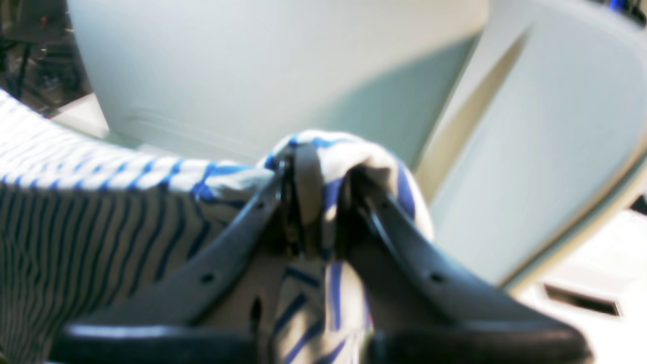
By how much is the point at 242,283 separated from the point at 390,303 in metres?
0.037

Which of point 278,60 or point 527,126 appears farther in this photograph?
point 278,60

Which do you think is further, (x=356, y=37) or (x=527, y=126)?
(x=356, y=37)

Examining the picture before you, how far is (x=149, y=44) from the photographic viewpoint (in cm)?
49.9

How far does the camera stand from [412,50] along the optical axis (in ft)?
1.238

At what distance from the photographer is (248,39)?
17.26 inches

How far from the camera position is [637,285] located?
1.983ft

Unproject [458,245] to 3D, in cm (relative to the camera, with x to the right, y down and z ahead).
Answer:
(17.9, 8.4, 36.9)

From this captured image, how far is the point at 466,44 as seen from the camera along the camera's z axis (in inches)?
14.13

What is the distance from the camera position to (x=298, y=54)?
427 millimetres

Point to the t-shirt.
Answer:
(101,202)

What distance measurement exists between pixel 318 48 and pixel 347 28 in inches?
2.01

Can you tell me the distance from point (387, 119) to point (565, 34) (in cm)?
22.3

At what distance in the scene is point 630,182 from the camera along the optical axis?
17.2 cm

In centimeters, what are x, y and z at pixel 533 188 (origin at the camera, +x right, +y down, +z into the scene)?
(19.1, 0.6, 25.2)

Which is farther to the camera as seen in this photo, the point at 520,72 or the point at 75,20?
the point at 75,20

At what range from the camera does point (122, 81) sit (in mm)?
564

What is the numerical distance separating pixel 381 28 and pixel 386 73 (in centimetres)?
5.9
